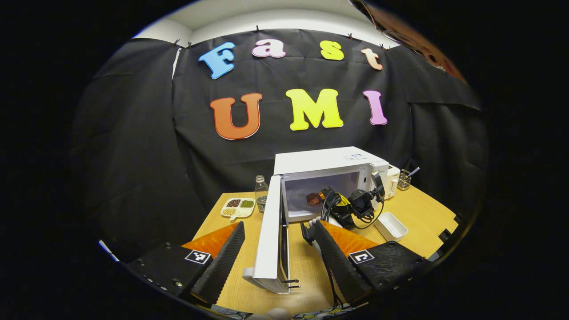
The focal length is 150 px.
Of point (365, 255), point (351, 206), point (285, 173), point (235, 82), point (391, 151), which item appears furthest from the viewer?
point (391, 151)

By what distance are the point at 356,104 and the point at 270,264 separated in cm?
100.1

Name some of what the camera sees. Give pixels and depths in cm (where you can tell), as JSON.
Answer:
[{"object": "white microwave", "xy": [329, 162], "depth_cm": 45.7}, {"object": "white appliance", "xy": [392, 174], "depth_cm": 47.4}, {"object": "wooden table", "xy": [426, 218]}, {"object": "glass bottle", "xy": [261, 192]}, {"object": "white rectangular tray", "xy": [391, 225], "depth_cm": 35.7}]

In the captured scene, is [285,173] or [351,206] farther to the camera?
[285,173]

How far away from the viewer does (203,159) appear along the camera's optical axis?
73.0 centimetres

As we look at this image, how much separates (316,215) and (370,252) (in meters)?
0.468

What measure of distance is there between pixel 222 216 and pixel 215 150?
1.336 feet

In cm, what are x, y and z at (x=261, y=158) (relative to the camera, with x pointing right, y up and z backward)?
(-12.1, 2.5, -78.5)

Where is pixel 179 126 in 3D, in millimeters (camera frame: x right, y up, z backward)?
(-615, 242, -652)

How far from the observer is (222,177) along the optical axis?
30.38 inches

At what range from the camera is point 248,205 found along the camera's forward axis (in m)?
0.603

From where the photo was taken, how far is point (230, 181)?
2.562 ft

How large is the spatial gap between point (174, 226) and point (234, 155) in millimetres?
613

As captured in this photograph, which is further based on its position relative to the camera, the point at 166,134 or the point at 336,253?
the point at 166,134

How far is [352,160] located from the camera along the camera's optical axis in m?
0.449

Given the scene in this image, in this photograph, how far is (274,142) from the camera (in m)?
0.782

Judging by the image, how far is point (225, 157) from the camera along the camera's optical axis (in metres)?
0.749

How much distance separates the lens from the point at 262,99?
0.722 m
